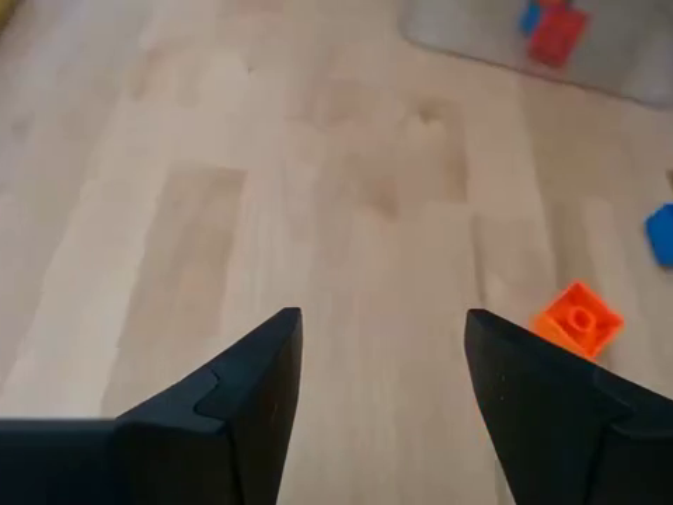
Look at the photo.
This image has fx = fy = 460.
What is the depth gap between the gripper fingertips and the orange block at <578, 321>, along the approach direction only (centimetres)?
Still 11.1 cm.
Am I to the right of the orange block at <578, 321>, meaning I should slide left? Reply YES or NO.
NO
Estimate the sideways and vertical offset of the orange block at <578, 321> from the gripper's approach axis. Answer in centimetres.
Go 11.1 cm to the right and 5.5 cm down.
